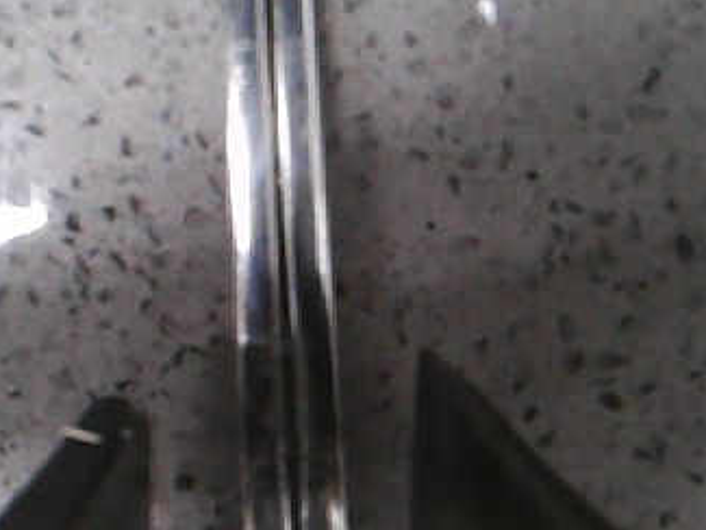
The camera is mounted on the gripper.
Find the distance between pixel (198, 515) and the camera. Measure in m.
roughly 0.135 m

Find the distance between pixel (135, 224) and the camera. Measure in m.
roughly 0.125 m

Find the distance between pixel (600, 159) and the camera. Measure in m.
roughly 0.129 m

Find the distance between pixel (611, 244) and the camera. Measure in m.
roughly 0.132 m

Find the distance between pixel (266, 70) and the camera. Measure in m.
roughly 0.121 m

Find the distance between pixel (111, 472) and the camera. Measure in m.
roughly 0.098 m

